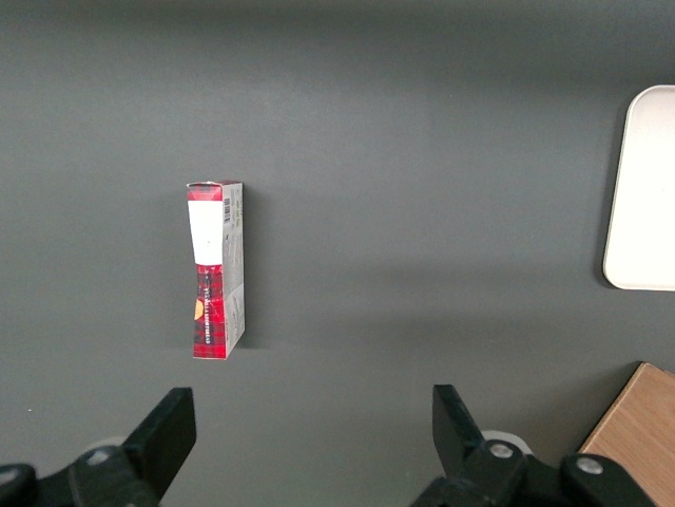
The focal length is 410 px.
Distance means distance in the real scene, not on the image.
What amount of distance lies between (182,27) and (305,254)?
1.027ft

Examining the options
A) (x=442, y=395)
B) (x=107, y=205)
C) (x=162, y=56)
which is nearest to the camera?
(x=442, y=395)

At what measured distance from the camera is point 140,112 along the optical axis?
1.667 feet

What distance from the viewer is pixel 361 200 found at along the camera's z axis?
535mm

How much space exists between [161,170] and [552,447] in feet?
2.264

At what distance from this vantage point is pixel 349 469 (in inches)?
23.90

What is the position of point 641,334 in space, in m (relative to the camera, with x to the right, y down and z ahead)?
(0.426, 0.106, 0.574)

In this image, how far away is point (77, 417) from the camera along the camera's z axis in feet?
1.927

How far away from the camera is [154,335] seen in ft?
1.854

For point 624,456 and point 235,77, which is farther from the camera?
point 624,456

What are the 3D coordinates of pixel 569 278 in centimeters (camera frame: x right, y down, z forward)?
(31.3, 2.6, 55.8)

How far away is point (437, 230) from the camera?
1.778 ft

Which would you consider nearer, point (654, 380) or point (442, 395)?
point (442, 395)

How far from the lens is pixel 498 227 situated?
542 millimetres

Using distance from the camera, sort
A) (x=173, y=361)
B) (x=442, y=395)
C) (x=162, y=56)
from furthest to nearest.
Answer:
(x=173, y=361)
(x=162, y=56)
(x=442, y=395)

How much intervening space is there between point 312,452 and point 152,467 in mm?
541

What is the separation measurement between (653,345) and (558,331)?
141 millimetres

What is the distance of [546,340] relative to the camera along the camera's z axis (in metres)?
0.574

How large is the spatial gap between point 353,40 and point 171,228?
0.331 meters

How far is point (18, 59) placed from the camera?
1.625 feet

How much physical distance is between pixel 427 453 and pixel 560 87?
0.544m

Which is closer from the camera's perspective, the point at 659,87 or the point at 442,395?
the point at 442,395

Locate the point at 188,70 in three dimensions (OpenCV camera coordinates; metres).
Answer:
(-0.187, -0.232, 0.500)
